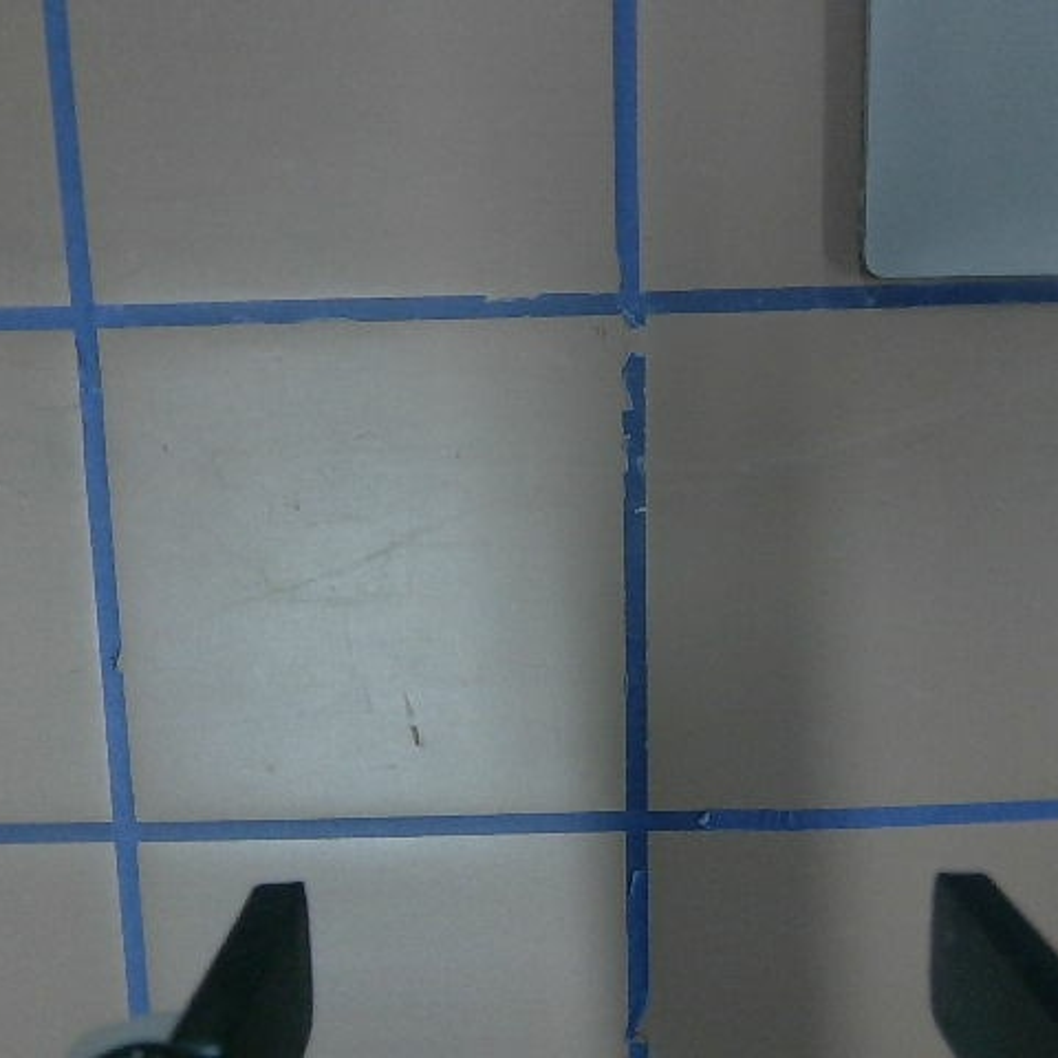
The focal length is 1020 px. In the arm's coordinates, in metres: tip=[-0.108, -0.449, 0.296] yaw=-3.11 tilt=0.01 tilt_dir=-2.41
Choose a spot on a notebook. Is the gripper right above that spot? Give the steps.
Notebook: pixel (1050, 133)
Where the gripper would land: (562, 586)
Offset right in the picture ≈ 0.208 m
Offset up in the picture ≈ 0.191 m
Picture right, in the arm's axes = (cos(yaw), sin(yaw)) = (cos(-3.11), sin(-3.11)) = (-1.000, -0.032)
Picture up, in the arm's axes = (-sin(yaw), cos(yaw)) = (0.032, -1.000)
Move = offset right × picture right + offset up × picture up = 0.208 × (-1.000, -0.032) + 0.191 × (0.032, -1.000) = (-0.202, -0.198) m
Goal = tip + move = (-0.108, -0.449) + (-0.202, -0.198) = (-0.310, -0.647) m
Distance to move = √((-0.202)² + (-0.198)²) = 0.283 m
Lined up (within 0.02 m)? 0.283 ≥ 0.02, so no
